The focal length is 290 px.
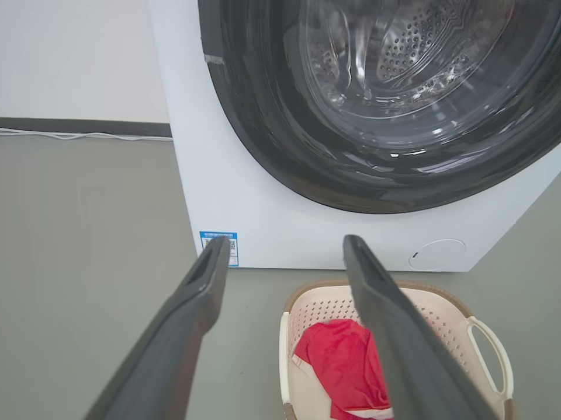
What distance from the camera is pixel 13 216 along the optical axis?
683 millimetres

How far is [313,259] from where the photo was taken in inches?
23.03

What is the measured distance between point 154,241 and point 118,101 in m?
0.510

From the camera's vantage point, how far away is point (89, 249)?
637 millimetres

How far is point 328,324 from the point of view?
0.512m

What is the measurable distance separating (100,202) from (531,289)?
1088 mm

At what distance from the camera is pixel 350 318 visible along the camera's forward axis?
0.515 metres

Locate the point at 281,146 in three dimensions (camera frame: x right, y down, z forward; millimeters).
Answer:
(3, -84, 385)

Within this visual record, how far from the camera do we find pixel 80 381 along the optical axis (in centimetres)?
44.8

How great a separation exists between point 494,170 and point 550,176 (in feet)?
0.410

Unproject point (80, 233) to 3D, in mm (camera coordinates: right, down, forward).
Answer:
(-455, 54, 666)

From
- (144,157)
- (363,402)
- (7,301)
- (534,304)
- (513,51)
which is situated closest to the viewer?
(513,51)

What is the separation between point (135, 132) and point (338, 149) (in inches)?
31.71

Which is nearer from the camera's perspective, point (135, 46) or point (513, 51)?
point (513, 51)

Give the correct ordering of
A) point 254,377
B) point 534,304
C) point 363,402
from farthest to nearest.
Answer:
point 534,304, point 254,377, point 363,402

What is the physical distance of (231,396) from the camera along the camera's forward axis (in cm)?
45.0

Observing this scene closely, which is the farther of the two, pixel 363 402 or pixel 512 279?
pixel 512 279

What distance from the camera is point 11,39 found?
0.779 metres

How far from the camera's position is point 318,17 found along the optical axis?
1.062 feet

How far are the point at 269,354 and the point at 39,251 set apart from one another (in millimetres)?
539

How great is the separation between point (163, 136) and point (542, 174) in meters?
0.986

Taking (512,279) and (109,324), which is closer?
(109,324)

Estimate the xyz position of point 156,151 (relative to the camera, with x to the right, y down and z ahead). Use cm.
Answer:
(-38.4, -18.4, 92.5)
